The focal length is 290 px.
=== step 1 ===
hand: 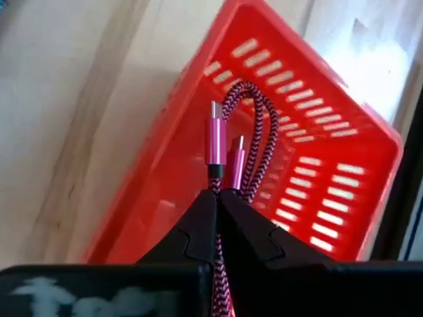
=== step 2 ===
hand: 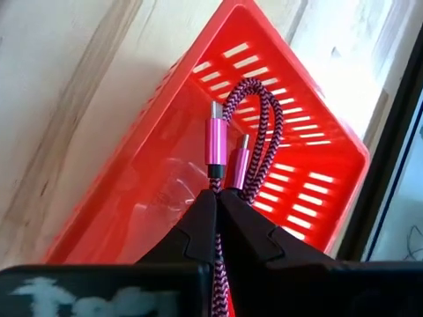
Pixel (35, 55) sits 11.3 centimeters from the camera.
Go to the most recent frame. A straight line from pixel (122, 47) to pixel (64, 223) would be 8.6 centimeters long.
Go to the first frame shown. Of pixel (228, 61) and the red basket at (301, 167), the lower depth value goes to pixel (228, 61).
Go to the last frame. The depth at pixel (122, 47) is 13.2 centimeters.
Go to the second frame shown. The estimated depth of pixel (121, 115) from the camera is 13.5 centimeters.
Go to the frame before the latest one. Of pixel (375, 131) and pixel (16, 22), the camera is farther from pixel (375, 131).
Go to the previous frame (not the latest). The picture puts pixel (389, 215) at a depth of 24.2 centimeters.
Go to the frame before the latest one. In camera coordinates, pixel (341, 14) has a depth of 19.7 centimeters.
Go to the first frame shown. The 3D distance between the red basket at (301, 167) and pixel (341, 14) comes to 11.1 centimeters.
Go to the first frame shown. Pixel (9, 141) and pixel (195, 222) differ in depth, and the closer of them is pixel (195, 222).
